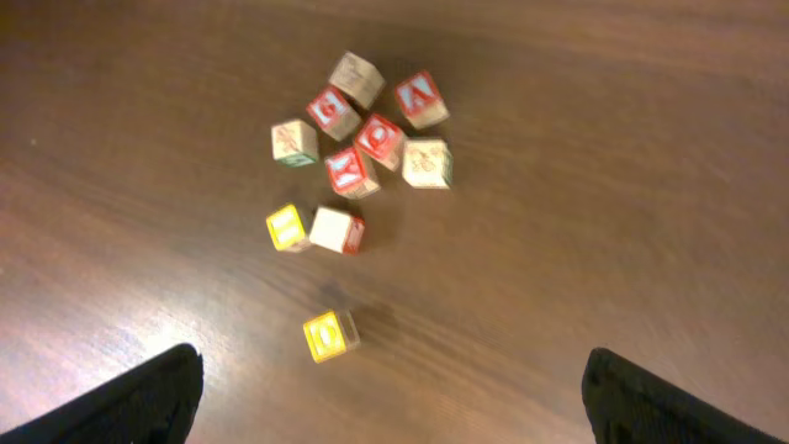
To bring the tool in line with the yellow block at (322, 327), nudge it left.
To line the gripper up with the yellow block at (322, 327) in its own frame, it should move 55 mm left and 137 mm down.
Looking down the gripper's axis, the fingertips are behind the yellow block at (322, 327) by 181 mm.
